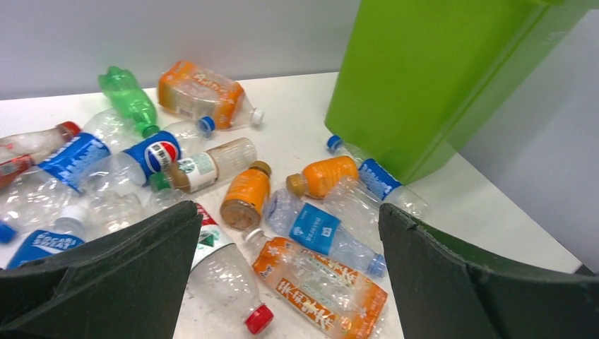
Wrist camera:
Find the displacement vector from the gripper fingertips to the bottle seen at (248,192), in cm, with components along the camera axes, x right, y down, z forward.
(-6.5, 1.0, 28.6)
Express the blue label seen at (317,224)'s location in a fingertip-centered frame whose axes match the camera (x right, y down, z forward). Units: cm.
(3.5, 6.0, 31.4)
